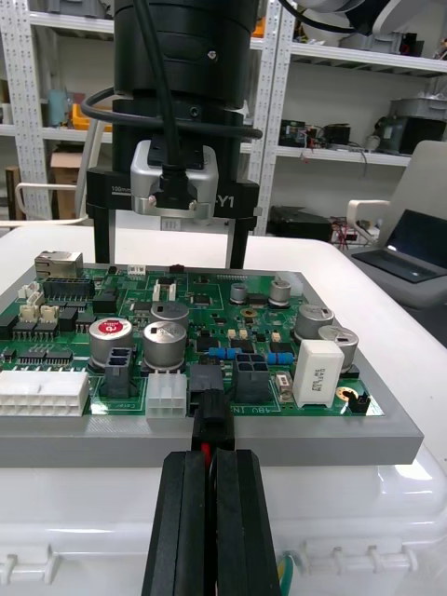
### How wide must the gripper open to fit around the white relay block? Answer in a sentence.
Side to side, the width of the white relay block is about 16 mm.

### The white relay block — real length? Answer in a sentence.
Along its longest axis, the white relay block measures 25 mm.

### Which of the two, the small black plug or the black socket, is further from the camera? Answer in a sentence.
Of the small black plug and the black socket, the more remote from the camera is the black socket.

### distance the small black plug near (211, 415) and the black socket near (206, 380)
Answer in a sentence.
Measured point to point, the small black plug and the black socket are 23 mm apart.

